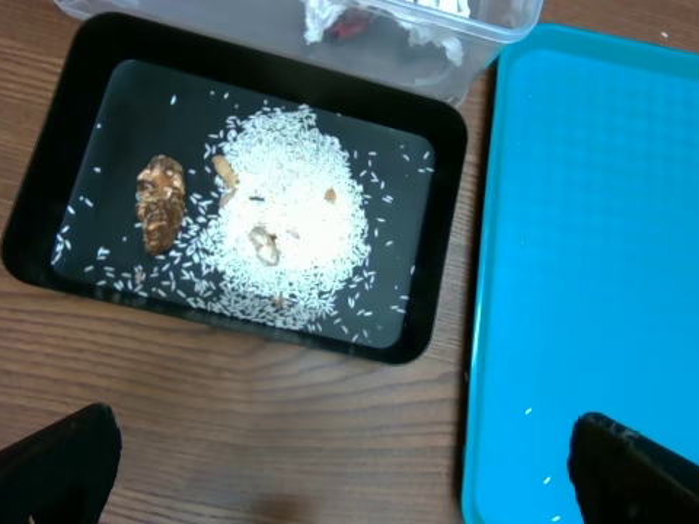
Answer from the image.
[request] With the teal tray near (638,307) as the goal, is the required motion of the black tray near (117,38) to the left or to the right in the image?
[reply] Right.
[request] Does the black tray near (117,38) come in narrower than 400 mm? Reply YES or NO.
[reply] YES.
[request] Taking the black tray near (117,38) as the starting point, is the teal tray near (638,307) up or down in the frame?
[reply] Down.
